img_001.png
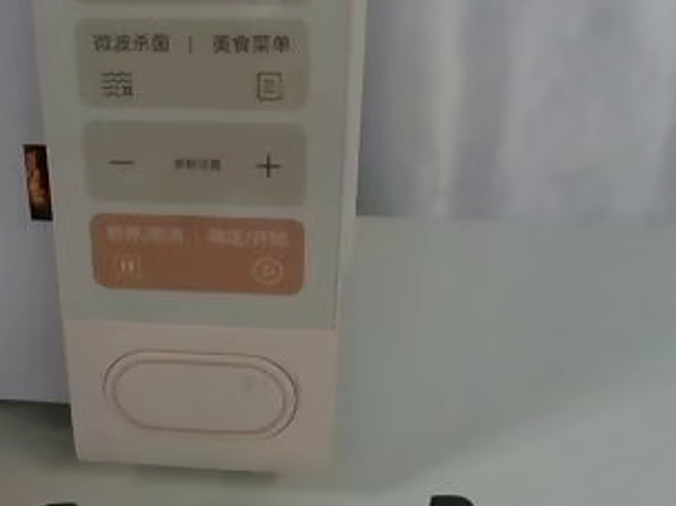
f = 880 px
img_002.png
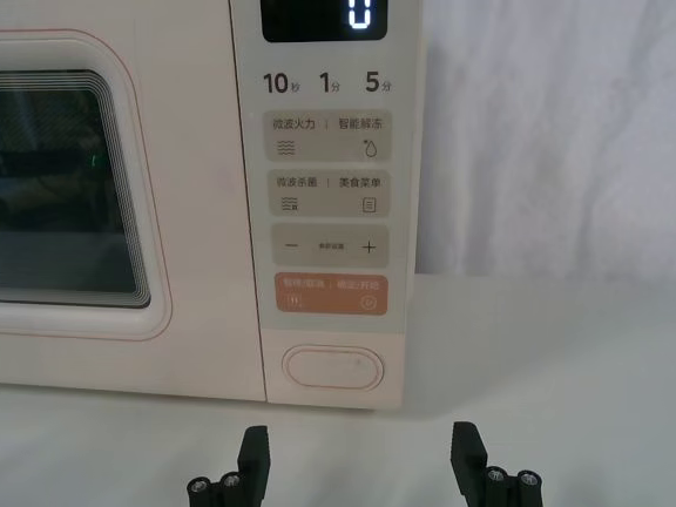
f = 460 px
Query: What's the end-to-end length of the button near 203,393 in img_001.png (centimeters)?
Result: 5.6 cm or so.
